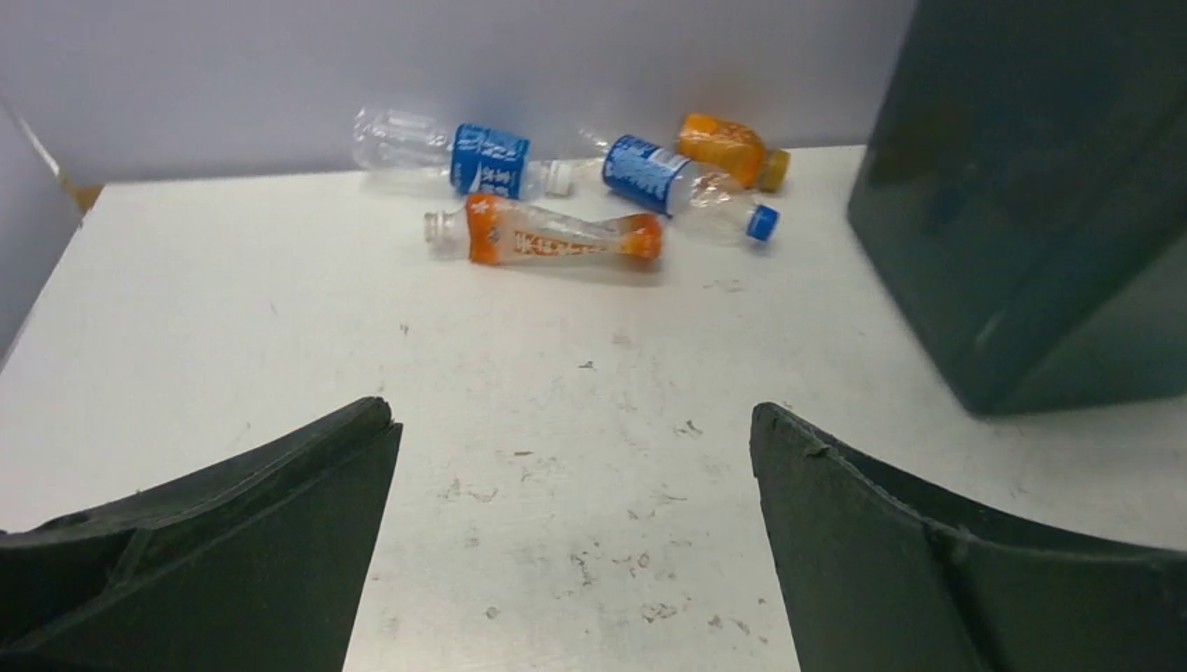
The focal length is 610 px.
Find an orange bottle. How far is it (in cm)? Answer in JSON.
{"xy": [714, 140], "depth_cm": 59.9}
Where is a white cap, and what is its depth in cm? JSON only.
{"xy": [557, 178], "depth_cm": 60.4}
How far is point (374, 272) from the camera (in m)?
0.54
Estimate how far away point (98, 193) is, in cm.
60.7
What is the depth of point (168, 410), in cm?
44.4
